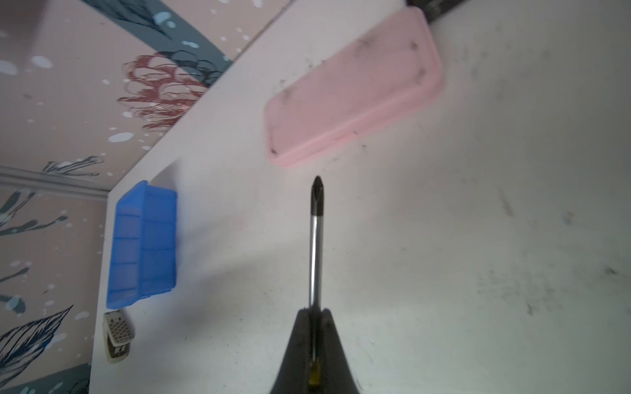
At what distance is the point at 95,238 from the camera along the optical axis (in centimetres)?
68.8

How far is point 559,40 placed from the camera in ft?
0.547

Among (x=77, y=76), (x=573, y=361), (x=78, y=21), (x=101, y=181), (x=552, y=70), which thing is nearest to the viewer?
(x=573, y=361)

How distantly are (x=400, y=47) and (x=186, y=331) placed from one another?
0.469 m

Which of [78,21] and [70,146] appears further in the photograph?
[70,146]

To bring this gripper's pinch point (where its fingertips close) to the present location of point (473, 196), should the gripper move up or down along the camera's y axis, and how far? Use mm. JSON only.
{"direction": "up", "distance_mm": 49}

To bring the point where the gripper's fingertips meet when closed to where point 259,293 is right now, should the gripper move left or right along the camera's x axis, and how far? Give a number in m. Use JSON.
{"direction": "left", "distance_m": 0.070}

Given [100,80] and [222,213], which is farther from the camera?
[100,80]

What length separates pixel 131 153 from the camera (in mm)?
627

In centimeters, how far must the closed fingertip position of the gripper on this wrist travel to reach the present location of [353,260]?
13.9

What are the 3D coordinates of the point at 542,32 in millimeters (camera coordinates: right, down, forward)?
(179, -119, 173)

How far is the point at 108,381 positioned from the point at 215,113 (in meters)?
0.590

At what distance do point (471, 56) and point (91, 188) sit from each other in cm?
99.2

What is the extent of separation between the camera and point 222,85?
42.6 cm

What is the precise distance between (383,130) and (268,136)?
0.461 ft

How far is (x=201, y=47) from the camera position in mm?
427

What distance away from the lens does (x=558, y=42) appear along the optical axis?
0.167m

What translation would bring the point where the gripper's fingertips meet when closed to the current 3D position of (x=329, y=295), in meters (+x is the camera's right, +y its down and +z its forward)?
(0.017, 0.050, 0.139)

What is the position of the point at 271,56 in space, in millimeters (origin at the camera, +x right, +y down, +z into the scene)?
(-70, -207, 356)

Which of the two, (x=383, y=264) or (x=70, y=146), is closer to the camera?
(x=383, y=264)

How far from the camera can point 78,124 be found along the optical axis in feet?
1.683

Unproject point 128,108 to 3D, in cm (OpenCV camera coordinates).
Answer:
(-42.6, -18.3, 50.5)

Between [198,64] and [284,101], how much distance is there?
11.88 inches

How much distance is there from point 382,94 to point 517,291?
17.9 cm

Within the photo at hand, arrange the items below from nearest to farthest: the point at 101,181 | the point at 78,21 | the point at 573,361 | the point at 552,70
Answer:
the point at 573,361 → the point at 552,70 → the point at 78,21 → the point at 101,181

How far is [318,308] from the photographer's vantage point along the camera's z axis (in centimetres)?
8.8

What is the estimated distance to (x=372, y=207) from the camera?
0.225 meters
